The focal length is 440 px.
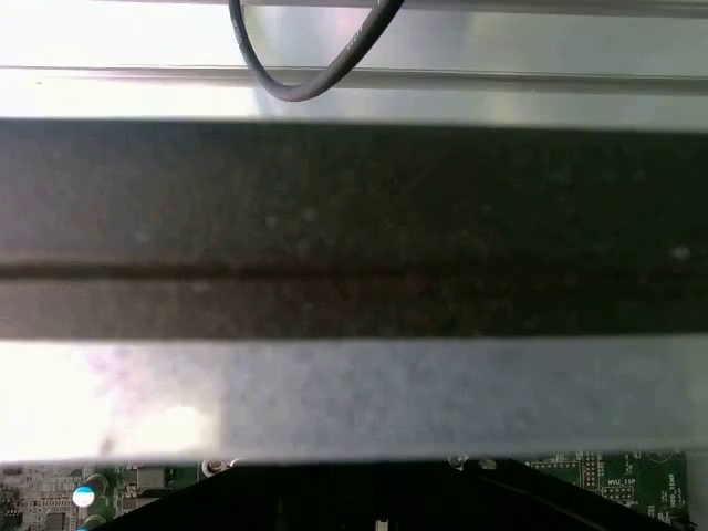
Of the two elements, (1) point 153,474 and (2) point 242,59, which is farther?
(2) point 242,59

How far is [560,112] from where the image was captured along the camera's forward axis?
0.222 meters

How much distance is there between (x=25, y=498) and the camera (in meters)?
0.165

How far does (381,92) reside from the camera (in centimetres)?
21.4

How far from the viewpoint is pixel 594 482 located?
0.177 meters

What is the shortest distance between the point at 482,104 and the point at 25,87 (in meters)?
0.219

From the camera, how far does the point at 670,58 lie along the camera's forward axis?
0.727 feet

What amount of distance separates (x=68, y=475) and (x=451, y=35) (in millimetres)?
256

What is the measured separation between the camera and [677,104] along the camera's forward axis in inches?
8.78

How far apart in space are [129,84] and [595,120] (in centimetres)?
23.1

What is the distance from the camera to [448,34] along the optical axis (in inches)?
8.45

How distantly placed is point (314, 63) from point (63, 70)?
0.117 metres

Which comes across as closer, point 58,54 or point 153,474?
point 153,474

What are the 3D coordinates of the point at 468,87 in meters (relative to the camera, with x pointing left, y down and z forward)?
(-0.058, -0.092, 0.217)

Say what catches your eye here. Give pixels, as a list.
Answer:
- dark case wall (355, 220)
- black cable (297, 93)

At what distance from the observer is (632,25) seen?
0.726 ft

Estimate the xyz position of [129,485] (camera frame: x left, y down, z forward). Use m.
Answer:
(0.085, 0.081, 0.167)
